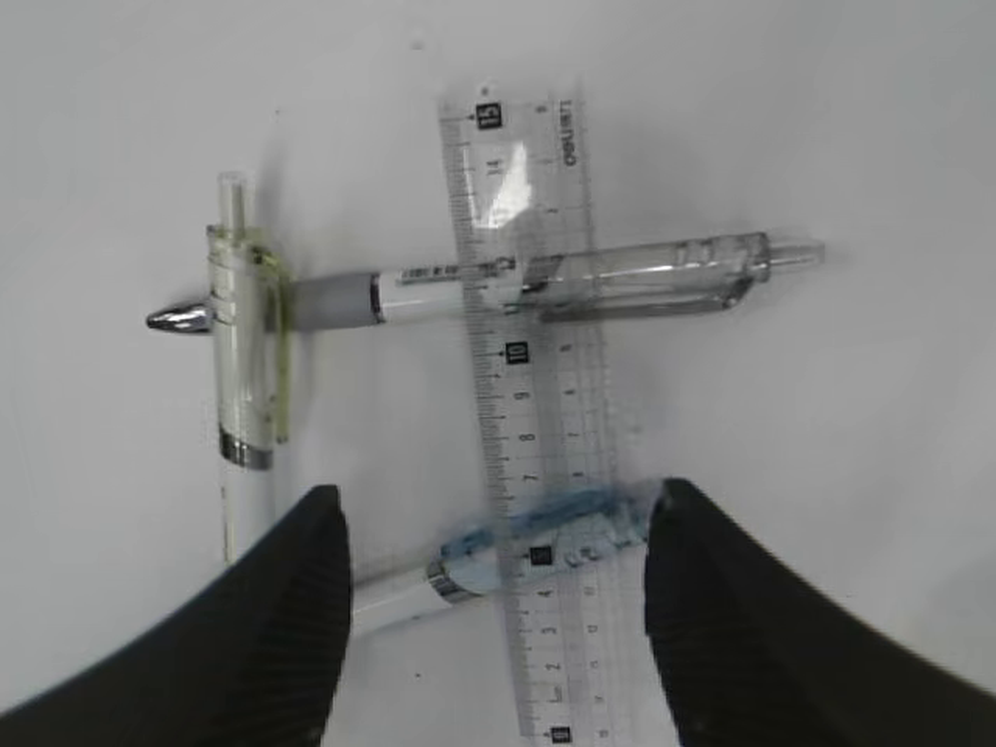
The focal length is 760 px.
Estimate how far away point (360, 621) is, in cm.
19.2
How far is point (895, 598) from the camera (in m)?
0.18
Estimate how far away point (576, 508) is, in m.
0.18
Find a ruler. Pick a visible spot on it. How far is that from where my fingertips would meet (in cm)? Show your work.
Where the fingertips would meet: at (494, 504), depth ≈ 12.1 cm
Ruler: at (514, 151), depth ≈ 16.4 cm
Ahead = object depth − fingertip depth = 16.4 − 12.1 = 4.3 cm
Right of the fingertips ≈ 0.4 cm
Down from the fingertips ≈ -6.7 cm
Straight-line distance = √(ahead² + right² + down²) = √(4.3² + 0.4² + (-6.7)²) = 8.0 cm
